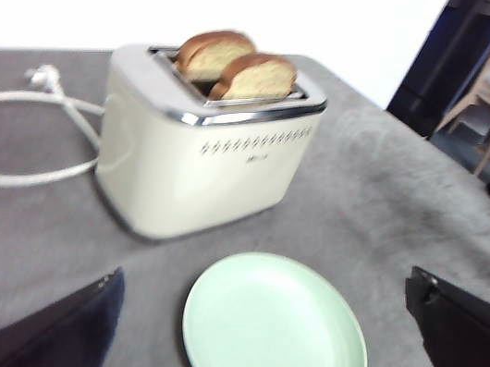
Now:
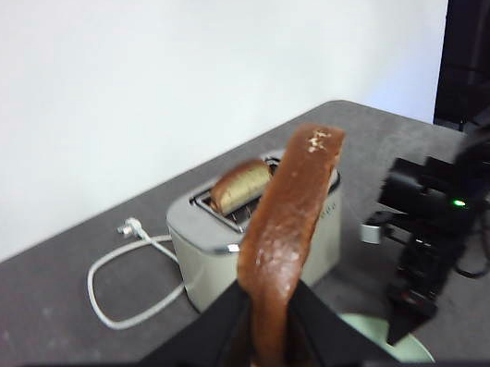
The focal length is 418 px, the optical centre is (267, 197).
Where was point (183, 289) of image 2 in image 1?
[91, 168]
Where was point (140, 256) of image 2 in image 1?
[44, 113]
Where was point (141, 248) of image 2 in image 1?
[50, 105]
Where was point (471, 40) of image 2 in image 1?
[427, 73]
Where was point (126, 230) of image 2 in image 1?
[37, 76]
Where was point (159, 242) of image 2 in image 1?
[75, 107]
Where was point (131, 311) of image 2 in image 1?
[12, 170]
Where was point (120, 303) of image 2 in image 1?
[1, 155]
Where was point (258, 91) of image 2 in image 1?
[241, 4]
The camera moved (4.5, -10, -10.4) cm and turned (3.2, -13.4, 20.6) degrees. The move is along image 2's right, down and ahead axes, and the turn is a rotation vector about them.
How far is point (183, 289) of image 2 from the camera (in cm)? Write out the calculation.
Same point in image 1: (91, 168)
Lens distortion: small
Corrected for the turn = (91, 168) rotated by (-3.2, 13.4, -20.6) degrees = (201, 235)
Parallax in y = 235 − 289 = -54 px
Pixels from centre = 235 − 197 = 38 px
Depth = (focal length × move down − pixels from centre × move ahead) ÷ parallax = (418 × (-10) − 38 × (-10.4)) ÷ (-54) = (-4180 − (-395.2)) ÷ (-54) = -3784.8 ÷ (-54) = 70.1 cm
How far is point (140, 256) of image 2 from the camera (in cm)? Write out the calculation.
Same point in image 1: (44, 113)
Lens distortion: small
Corrected for the turn = (44, 113) rotated by (-3.2, 13.4, -20.6) degrees = (147, 202)
Parallax in y = 202 − 256 = -54 px
Pixels from centre = 202 − 197 = 5 px
Depth = (focal length × move down − pixels from centre × move ahead) ÷ parallax = (418 × (-10) − 5 × (-10.4)) ÷ (-54) = (-4180 − (-52)) ÷ (-54) = -4128 ÷ (-54) = 76.4 cm
